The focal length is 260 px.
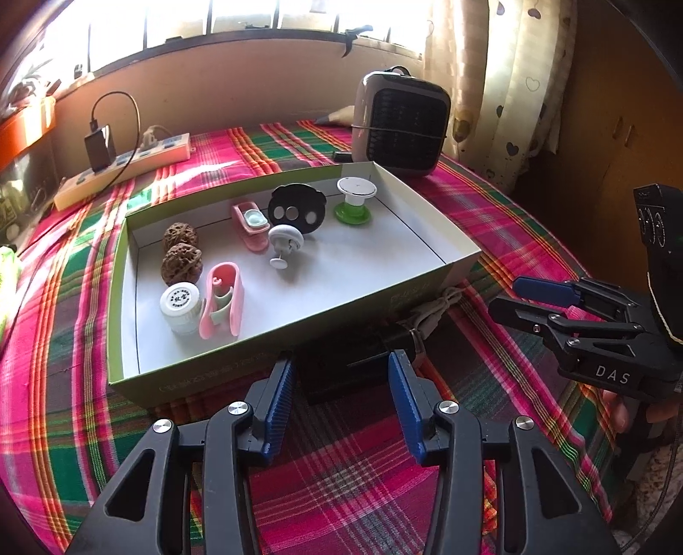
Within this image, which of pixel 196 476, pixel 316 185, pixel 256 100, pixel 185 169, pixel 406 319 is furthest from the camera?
pixel 256 100

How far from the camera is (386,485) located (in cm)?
10.1

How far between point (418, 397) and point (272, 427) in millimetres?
50

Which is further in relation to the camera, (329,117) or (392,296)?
(329,117)

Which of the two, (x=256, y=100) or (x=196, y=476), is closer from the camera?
(x=196, y=476)

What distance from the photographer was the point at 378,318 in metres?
0.155

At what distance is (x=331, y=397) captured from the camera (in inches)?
4.87

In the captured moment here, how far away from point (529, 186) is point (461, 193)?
0.748 meters

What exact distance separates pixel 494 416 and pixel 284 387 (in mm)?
126

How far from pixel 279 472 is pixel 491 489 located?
0.116 meters

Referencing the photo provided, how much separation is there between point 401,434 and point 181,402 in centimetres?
11.8

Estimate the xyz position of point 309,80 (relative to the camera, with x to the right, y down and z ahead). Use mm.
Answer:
(-70, -459, 439)

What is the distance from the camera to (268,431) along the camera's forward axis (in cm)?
7.1

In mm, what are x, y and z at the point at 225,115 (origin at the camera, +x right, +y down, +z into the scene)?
(-242, -364, 423)

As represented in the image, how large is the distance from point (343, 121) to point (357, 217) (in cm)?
33.5

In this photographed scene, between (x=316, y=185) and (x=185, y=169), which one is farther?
(x=185, y=169)

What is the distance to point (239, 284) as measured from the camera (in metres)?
0.148

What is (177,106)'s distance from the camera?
14.03 inches

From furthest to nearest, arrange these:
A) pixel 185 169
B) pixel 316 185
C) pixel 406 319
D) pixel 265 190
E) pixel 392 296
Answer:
1. pixel 185 169
2. pixel 316 185
3. pixel 265 190
4. pixel 406 319
5. pixel 392 296

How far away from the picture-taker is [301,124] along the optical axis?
1.451 ft

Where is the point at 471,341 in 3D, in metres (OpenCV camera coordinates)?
(0.089, 0.035, 0.163)

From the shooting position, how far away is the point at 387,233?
0.730ft

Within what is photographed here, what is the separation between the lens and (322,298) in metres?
0.169
